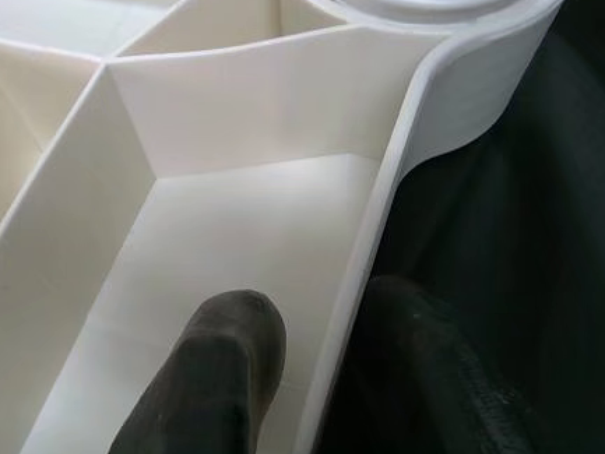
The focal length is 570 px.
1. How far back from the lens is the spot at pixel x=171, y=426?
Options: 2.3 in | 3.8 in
2.3 in
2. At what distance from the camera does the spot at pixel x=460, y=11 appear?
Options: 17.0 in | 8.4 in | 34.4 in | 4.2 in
4.2 in
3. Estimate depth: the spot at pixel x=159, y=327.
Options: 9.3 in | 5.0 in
5.0 in
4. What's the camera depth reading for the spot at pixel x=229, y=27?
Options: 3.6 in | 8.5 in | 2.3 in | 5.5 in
5.5 in
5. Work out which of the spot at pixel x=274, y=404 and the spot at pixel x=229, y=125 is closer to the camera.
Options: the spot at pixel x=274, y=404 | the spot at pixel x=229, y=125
the spot at pixel x=274, y=404
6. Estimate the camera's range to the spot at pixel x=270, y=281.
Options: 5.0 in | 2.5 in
5.0 in
